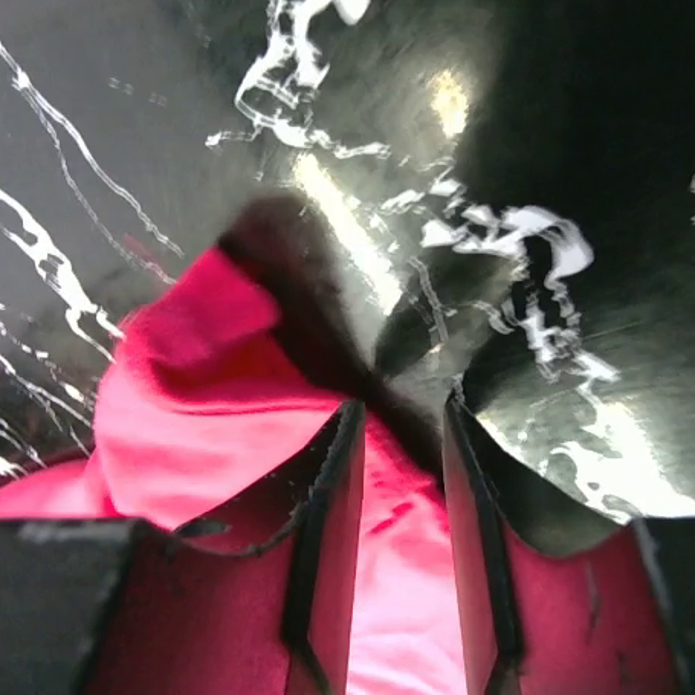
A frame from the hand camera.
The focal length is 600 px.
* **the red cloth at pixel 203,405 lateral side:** left
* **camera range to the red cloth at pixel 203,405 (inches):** 5.5
